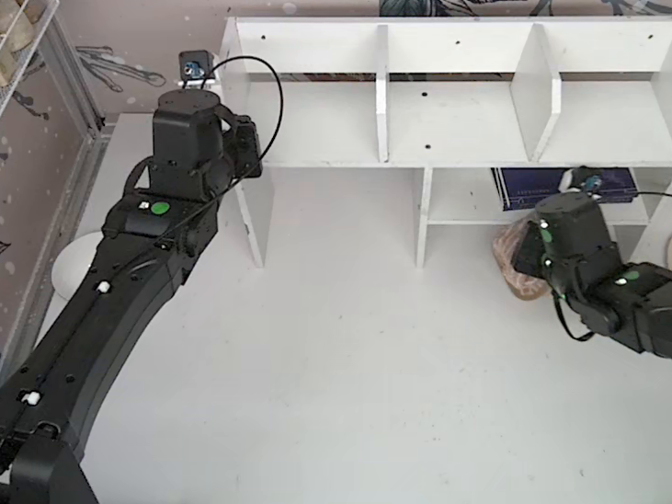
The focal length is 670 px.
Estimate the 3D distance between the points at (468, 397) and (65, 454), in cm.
59.5
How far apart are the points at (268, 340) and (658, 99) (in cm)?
63.6
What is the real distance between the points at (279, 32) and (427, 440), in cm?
56.0
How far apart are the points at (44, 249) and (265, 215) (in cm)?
37.2
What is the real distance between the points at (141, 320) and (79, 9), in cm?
74.6
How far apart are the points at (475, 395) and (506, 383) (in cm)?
4.5
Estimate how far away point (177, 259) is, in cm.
56.4
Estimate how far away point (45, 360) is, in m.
0.464
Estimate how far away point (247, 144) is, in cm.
73.6
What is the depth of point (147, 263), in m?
0.538
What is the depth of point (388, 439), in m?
0.860
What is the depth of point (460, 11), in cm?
115.5
